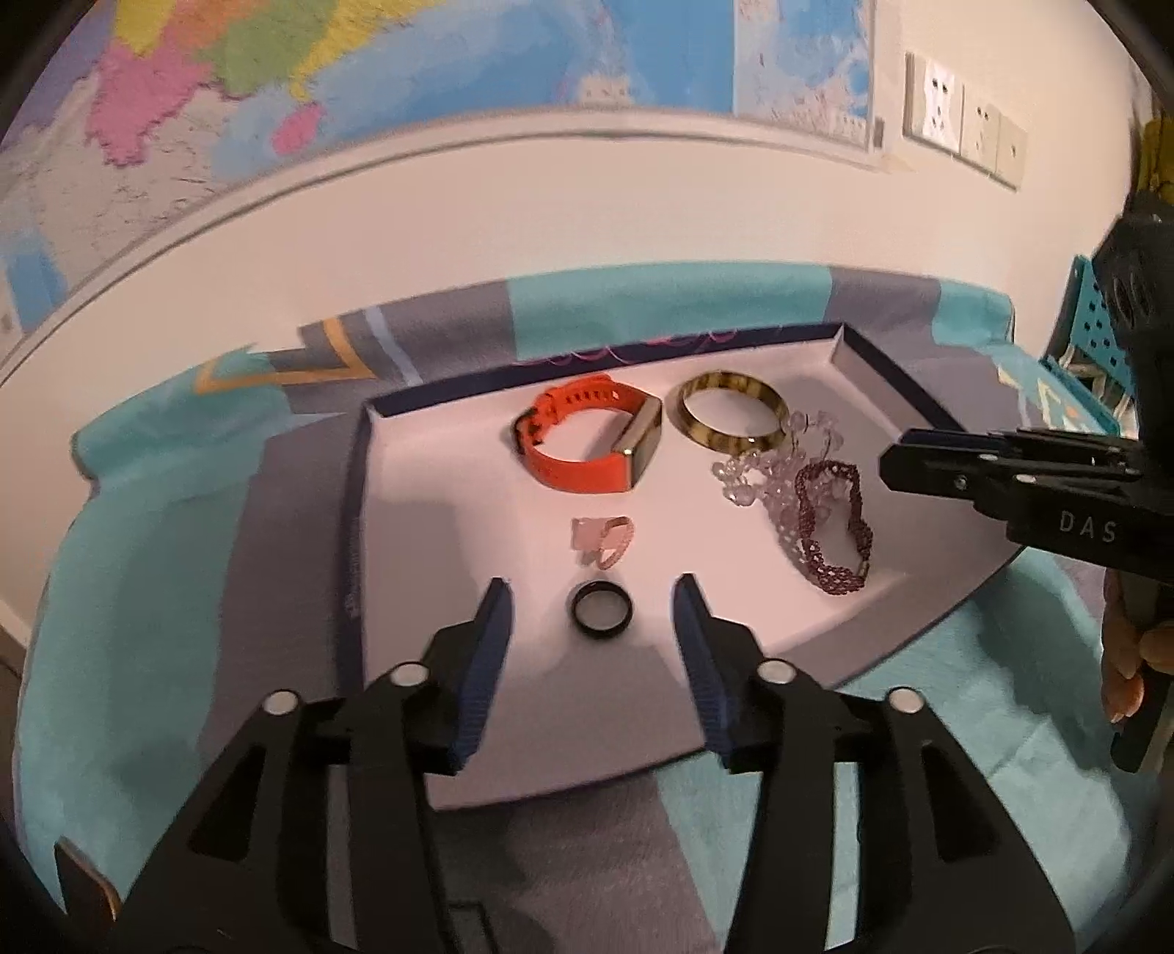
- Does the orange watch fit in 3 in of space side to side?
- Yes.
